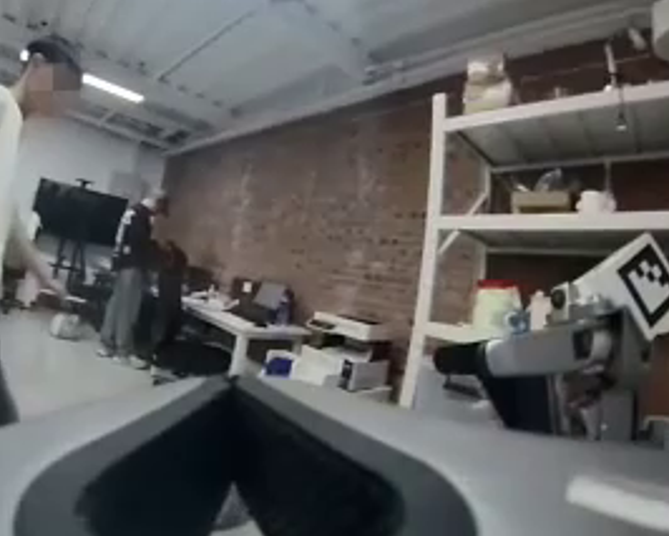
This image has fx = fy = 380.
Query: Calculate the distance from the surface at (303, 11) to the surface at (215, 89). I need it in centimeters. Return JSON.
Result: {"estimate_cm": 177.6}
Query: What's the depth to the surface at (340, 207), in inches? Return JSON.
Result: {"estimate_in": 112.0}
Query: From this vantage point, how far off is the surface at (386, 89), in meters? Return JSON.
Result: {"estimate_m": 2.605}
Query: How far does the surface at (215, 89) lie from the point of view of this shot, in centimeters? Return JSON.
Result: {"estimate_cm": 355.6}
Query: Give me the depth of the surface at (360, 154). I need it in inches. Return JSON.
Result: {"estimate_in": 109.8}
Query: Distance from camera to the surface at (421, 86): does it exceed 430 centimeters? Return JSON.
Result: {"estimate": false}
